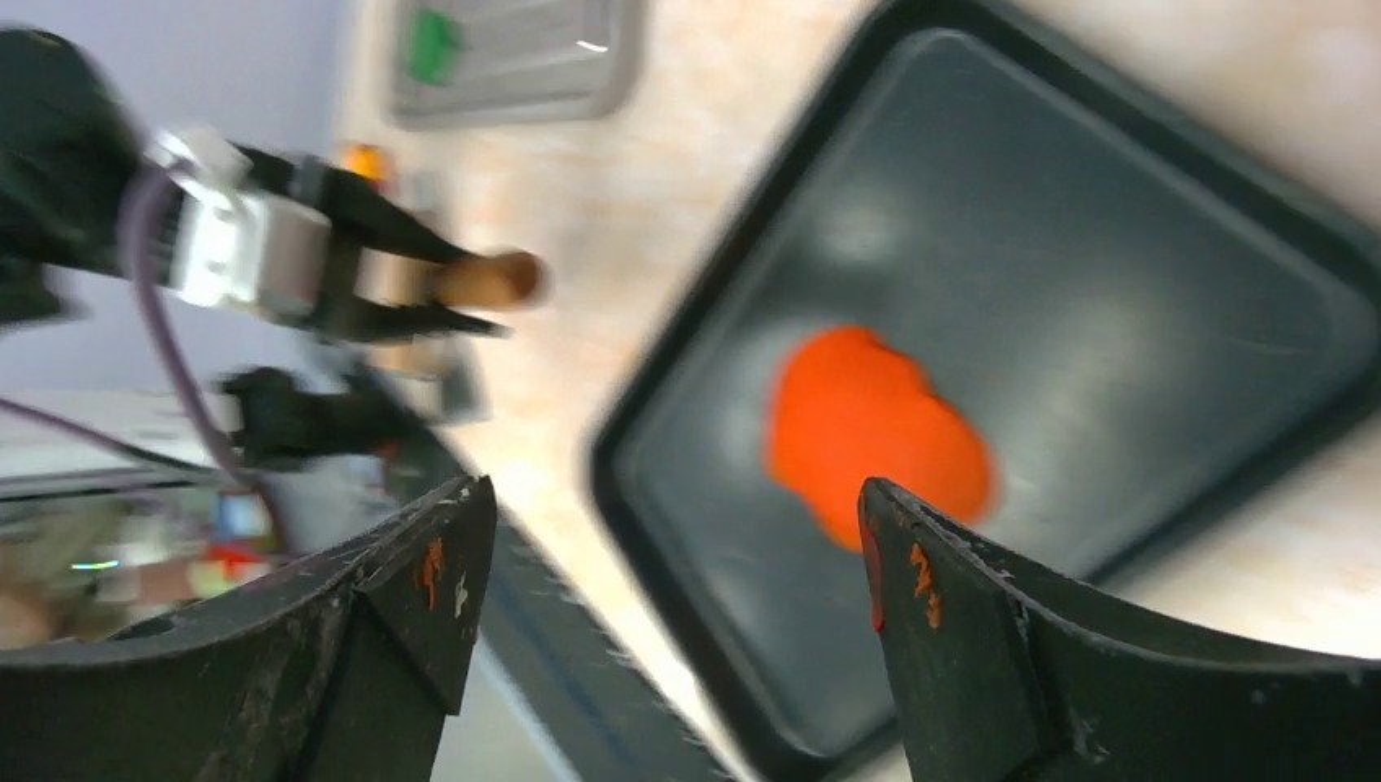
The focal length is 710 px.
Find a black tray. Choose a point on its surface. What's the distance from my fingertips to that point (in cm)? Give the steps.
Where the fingertips would meet: at (672, 493), depth ≈ 14.9 cm
Black tray: at (1119, 289), depth ≈ 26.4 cm
Forward = object depth - fingertip depth = 26.4 - 14.9 = 11.5 cm
Right of the fingertips ≈ 16.6 cm
Down from the fingertips ≈ -6.1 cm
Distance = √(forward² + right² + down²) = √(11.5² + 16.6² + (-6.1)²) = 21.1 cm
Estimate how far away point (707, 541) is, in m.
0.42
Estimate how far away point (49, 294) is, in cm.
31.9
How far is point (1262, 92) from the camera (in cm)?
23.5
